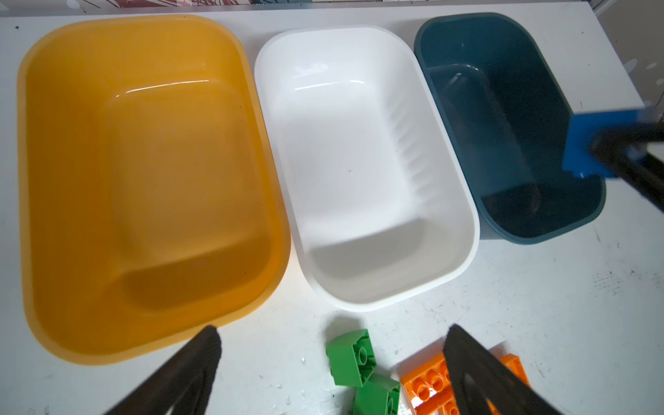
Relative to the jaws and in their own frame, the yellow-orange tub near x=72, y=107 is 221 millimeters to the left, 66 millimeters up and 156 millimeters forward.
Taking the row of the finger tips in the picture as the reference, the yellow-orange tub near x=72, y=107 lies above it.
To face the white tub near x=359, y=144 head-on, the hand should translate 37 millimeters to the right and 22 millimeters up.
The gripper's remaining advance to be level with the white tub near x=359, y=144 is 213 millimeters.
